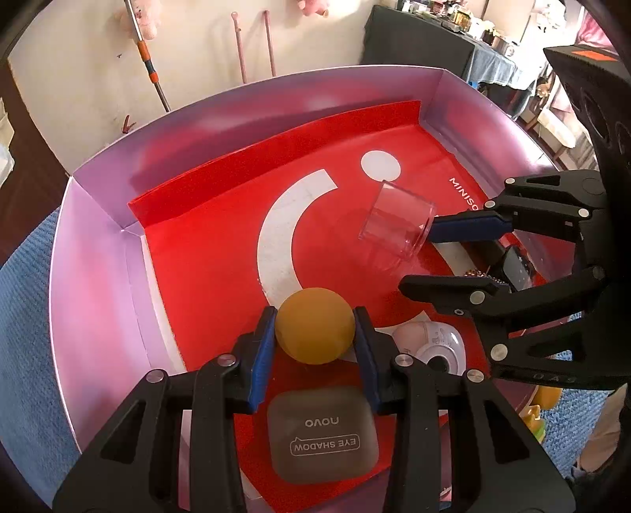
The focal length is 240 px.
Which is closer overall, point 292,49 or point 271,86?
point 271,86

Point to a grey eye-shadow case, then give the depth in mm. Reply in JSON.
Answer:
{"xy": [323, 438], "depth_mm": 83}

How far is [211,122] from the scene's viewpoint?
12.4cm

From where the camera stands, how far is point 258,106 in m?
0.132

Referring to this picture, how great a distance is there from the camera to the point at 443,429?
94 mm

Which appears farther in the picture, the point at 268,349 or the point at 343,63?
the point at 343,63

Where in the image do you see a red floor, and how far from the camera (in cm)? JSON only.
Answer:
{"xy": [205, 245], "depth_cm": 14.4}

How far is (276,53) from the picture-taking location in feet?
2.995

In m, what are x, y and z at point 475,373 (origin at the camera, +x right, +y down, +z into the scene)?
(0.056, 0.042, 0.064)

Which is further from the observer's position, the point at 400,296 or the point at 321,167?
the point at 321,167

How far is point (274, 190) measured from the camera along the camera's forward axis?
0.163 meters

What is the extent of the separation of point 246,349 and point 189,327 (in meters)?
0.060

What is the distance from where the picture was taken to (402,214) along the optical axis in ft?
0.395

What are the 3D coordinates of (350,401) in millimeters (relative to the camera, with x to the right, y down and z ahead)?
(16, 65, 93)

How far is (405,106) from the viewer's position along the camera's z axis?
0.598ft

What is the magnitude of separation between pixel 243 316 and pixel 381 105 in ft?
0.626

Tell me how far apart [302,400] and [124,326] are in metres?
0.104

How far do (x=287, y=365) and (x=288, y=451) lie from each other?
0.047 metres

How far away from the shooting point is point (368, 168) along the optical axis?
0.579 feet

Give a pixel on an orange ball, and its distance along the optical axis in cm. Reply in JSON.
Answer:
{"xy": [314, 326], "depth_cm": 10.9}
